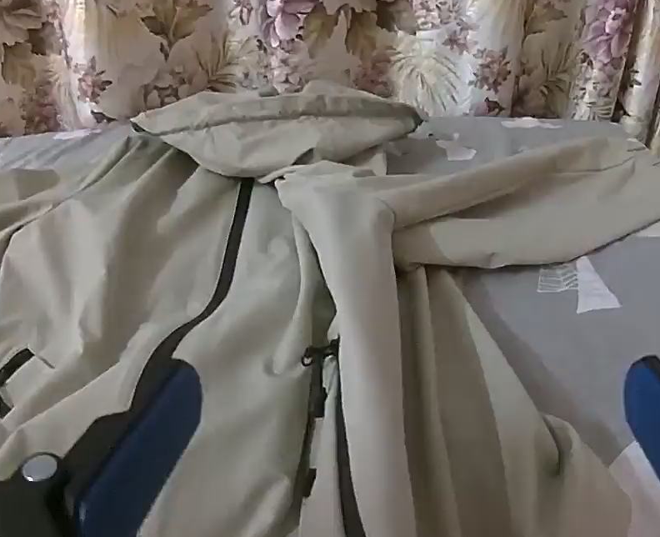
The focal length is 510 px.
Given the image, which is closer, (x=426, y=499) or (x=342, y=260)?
(x=426, y=499)

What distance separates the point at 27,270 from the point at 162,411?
33.2 centimetres

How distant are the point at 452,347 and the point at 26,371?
27.5 centimetres

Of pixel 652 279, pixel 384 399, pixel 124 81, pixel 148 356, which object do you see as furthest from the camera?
pixel 124 81

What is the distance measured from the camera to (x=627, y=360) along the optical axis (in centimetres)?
29.0

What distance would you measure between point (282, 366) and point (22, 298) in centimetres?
22.0

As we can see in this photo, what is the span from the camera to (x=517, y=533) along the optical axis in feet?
0.629

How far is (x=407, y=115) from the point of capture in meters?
0.485

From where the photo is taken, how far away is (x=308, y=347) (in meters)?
0.279

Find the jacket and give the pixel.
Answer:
(210, 295)

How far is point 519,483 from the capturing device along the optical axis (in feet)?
0.670

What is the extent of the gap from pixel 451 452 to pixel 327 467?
0.062 metres

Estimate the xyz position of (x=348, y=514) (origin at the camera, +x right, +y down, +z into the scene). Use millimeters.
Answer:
(4, 91, 173)

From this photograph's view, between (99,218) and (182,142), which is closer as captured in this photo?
(99,218)

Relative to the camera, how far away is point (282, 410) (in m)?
0.250

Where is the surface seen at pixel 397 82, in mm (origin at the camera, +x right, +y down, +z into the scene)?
(94, -269, 704)

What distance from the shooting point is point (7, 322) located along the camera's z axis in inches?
12.45

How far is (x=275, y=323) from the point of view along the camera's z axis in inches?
11.72
